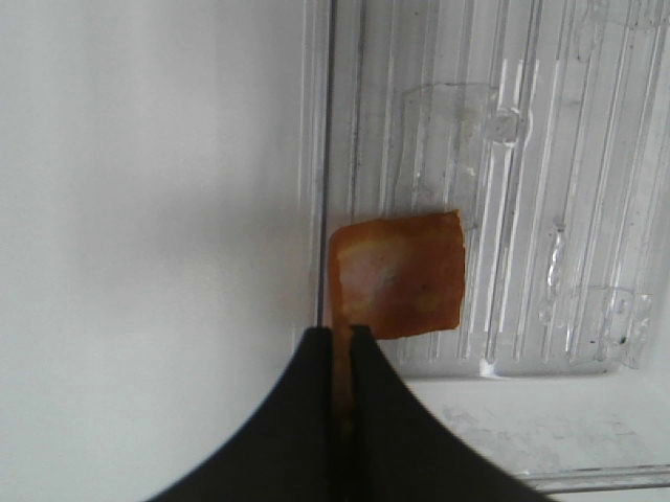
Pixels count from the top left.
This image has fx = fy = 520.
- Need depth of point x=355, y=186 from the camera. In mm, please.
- Maybe 171 mm.
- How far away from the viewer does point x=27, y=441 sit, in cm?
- Close to 18 cm.
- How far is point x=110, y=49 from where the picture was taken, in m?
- Its depth is about 0.15 m.
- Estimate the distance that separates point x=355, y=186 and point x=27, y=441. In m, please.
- roughly 0.14 m
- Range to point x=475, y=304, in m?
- It's about 0.19 m away.
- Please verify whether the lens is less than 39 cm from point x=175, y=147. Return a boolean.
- true
